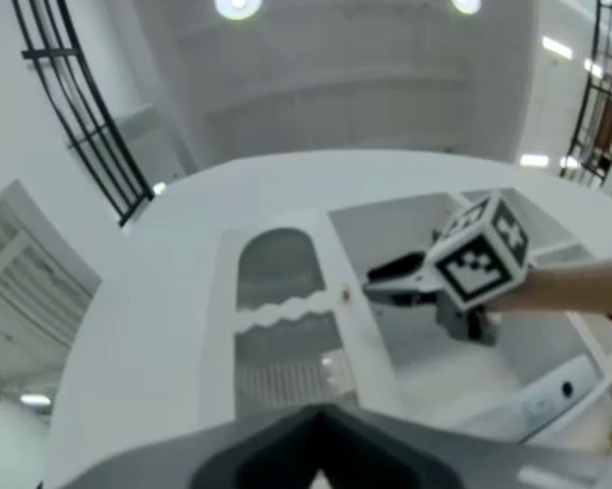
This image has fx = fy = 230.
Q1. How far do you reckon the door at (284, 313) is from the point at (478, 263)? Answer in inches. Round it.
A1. 12 in.

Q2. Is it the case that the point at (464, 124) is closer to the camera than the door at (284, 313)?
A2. No.

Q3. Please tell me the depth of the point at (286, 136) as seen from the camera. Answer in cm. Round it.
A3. 457 cm.

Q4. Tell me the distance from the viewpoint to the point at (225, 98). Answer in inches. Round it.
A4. 155 in.

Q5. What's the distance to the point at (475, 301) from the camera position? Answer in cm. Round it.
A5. 17 cm.

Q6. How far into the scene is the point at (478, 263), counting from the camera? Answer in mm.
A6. 163 mm.

